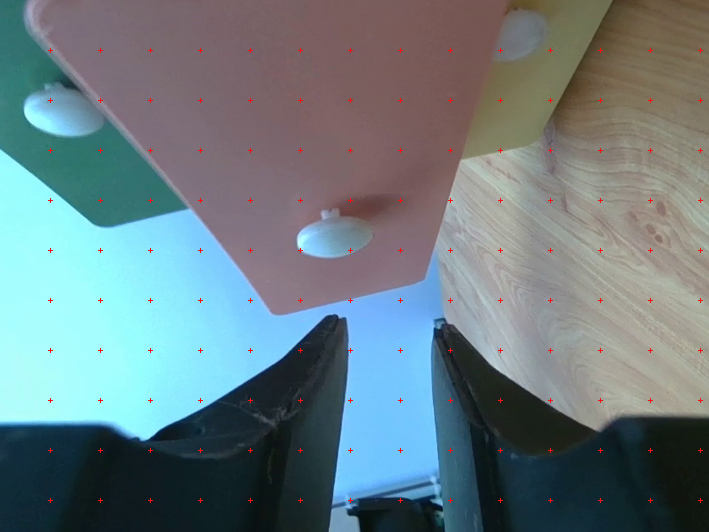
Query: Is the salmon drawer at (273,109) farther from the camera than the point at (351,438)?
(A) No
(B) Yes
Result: A
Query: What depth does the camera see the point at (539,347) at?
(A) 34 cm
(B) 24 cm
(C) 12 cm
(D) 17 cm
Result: A
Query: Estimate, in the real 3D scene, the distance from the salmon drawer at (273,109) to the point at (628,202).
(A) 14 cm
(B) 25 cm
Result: A
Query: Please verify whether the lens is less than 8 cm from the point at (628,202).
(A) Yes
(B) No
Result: B
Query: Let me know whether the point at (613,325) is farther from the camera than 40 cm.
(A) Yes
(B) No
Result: B
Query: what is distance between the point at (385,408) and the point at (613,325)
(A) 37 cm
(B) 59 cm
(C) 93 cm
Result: B
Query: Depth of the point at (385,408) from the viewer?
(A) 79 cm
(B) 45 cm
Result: A
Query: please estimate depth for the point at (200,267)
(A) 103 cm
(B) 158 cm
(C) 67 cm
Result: C
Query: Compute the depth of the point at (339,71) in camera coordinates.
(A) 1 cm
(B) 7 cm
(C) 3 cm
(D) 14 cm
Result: D
